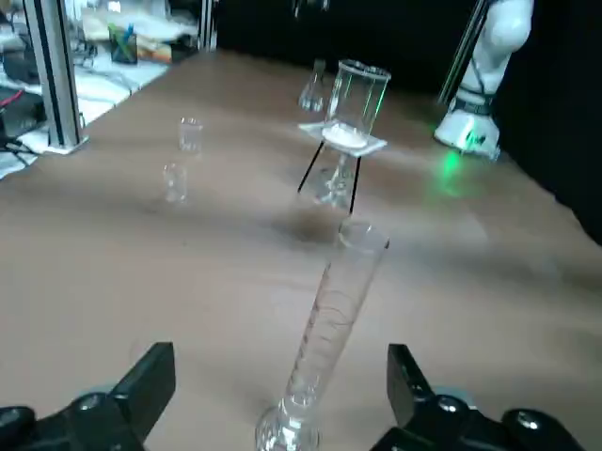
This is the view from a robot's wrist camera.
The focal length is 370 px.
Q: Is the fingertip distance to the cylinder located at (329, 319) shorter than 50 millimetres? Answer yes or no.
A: no
